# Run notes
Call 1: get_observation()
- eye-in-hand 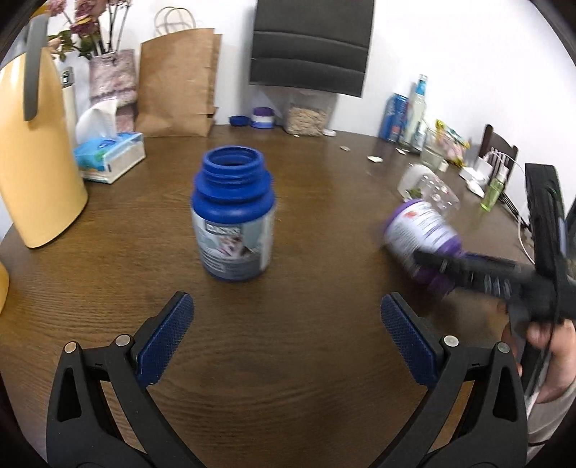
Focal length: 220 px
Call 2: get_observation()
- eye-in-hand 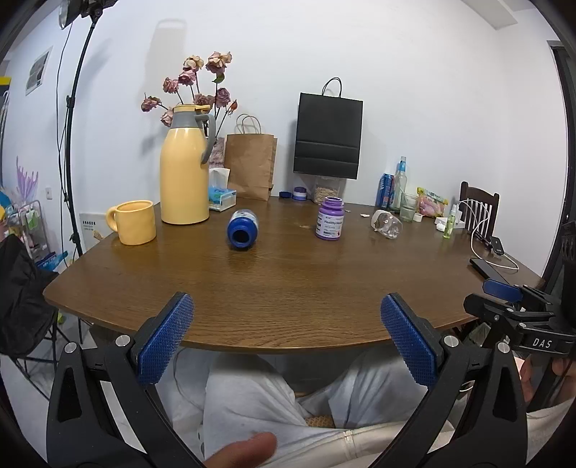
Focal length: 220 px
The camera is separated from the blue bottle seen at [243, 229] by 41.5 centimeters.
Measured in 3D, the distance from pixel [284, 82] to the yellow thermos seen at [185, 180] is 62.9 centimeters.
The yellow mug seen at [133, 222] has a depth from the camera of 37.4 centimeters.
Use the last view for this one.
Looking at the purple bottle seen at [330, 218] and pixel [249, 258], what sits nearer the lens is pixel [249, 258].
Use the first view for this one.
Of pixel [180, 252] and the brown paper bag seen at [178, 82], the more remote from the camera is the brown paper bag seen at [178, 82].
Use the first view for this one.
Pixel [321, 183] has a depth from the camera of 32.8 centimeters.
